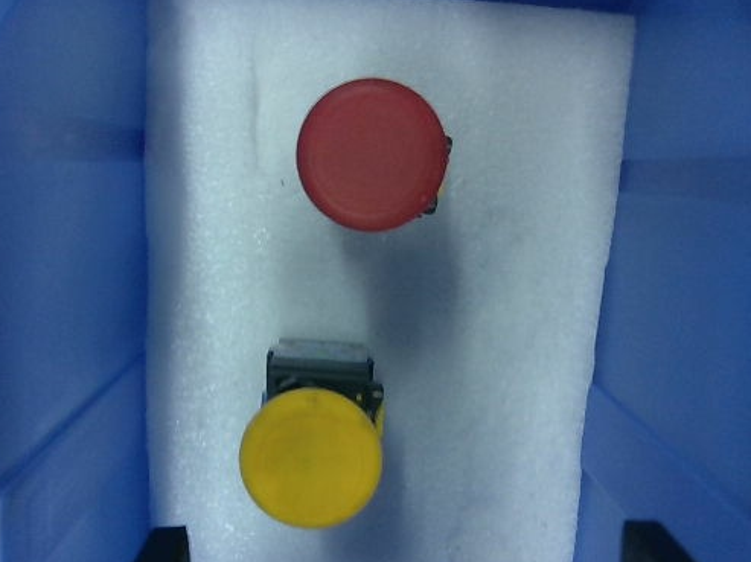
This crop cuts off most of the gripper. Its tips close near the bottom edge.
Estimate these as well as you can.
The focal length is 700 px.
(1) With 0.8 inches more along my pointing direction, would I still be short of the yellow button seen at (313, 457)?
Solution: Yes.
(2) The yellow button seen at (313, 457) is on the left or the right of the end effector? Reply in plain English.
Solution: Left, I think.
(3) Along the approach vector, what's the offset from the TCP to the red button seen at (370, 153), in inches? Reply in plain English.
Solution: Close to 0.9 inches.
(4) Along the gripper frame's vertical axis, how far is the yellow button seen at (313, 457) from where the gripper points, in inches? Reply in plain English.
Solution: Approximately 0.3 inches up.
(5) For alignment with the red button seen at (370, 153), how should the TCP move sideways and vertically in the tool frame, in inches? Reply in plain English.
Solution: Translate 0.2 inches left and 3.5 inches up.
